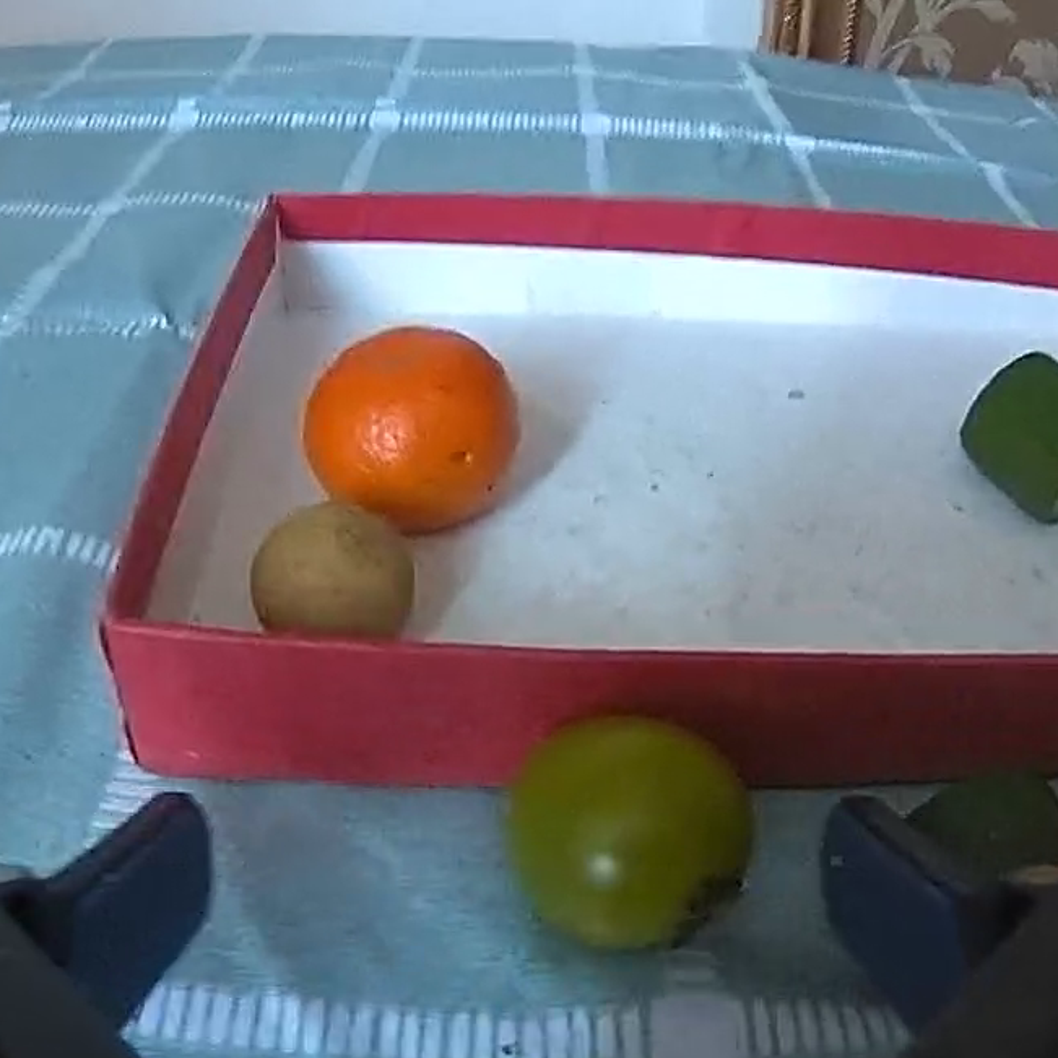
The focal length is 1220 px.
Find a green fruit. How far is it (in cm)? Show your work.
Position in the image: (631, 821)
Endpoints: (507, 832), (751, 832)
Apparent size = 751 − 507 = 244 px
Real size ≈ 3.4 cm
Depth = focal length × real size / apparent size = 1220 × 3.4 / 244 = 17.0 cm
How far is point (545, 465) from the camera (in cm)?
27.5
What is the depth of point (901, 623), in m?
0.236
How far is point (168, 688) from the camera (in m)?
0.180
